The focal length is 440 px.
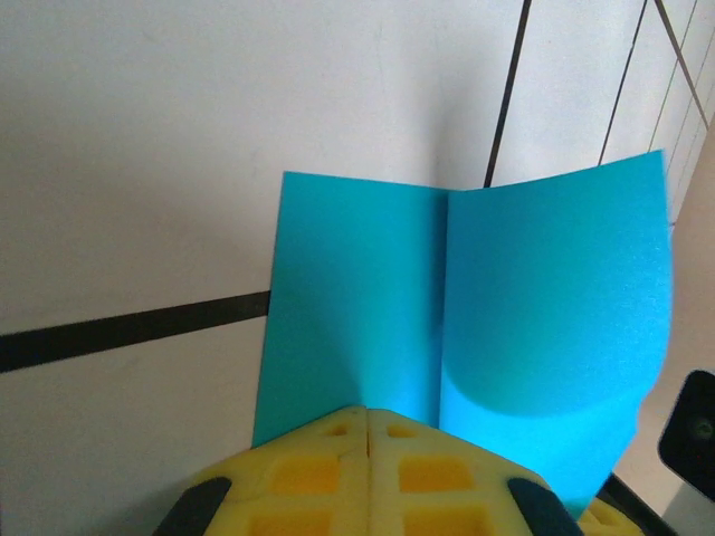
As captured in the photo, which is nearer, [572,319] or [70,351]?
[70,351]

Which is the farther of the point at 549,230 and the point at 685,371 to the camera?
the point at 685,371

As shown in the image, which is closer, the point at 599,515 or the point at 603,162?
the point at 599,515

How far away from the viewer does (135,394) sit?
0.054m

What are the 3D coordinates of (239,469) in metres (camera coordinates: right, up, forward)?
(-0.018, -0.030, 0.067)

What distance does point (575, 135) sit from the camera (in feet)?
0.489

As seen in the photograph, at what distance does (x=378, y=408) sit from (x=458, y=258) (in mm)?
35

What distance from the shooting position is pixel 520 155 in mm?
119

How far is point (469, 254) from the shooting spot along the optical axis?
8.3 centimetres

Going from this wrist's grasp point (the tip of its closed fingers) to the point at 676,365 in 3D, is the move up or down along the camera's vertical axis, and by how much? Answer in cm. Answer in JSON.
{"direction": "down", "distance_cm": 8.5}

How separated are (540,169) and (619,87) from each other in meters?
0.074

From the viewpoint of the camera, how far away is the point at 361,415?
3.32 inches

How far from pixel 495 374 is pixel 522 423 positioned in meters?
0.012

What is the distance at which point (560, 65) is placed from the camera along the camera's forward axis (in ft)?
0.402

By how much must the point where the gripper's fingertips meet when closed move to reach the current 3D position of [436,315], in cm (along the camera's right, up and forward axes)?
(1.7, 2.4, 0.8)

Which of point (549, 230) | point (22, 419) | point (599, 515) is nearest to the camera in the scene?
point (22, 419)

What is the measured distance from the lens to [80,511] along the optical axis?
0.174 feet

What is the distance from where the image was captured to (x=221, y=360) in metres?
0.063

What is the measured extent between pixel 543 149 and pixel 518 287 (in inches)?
2.82

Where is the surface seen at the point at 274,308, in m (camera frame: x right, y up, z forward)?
(-0.012, -0.006, 0.066)

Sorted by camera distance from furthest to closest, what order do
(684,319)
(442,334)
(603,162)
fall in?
(684,319), (603,162), (442,334)

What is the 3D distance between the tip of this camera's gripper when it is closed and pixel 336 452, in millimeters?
23

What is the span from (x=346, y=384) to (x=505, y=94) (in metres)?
0.076

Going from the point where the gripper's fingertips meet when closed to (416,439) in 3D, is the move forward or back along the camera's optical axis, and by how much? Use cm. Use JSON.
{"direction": "back", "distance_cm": 1.8}

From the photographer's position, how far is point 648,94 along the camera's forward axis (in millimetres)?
213

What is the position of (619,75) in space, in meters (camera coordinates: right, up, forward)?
(0.101, 0.075, 0.167)
